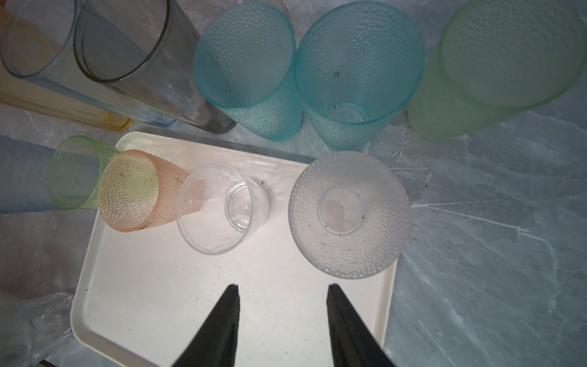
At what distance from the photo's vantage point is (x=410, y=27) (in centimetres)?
12.7

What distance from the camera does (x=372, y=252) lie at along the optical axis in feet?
0.423

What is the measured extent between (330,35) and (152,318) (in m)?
0.353

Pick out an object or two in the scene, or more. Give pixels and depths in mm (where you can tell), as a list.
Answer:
- tray (159, 301): 263 mm
- pale green tumbler (495, 70)
- dimpled clear glass (349, 216)

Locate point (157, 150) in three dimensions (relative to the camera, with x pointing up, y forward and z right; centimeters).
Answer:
(3.5, 29.1, -18.2)

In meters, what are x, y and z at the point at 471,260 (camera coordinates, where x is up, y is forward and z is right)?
(-0.076, 0.200, 0.180)

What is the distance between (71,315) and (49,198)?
15.7cm

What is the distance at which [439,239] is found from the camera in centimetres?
20.8

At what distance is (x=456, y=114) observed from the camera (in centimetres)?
15.0

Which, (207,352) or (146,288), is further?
(146,288)

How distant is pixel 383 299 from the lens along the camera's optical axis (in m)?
0.205

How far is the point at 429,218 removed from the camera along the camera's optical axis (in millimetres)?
212

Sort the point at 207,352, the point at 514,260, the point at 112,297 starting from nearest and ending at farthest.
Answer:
the point at 207,352, the point at 514,260, the point at 112,297

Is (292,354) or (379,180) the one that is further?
(292,354)

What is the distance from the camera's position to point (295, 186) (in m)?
0.143

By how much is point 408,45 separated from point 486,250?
197 millimetres

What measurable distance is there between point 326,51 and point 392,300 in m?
0.230

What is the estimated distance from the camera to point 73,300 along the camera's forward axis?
11.01 inches
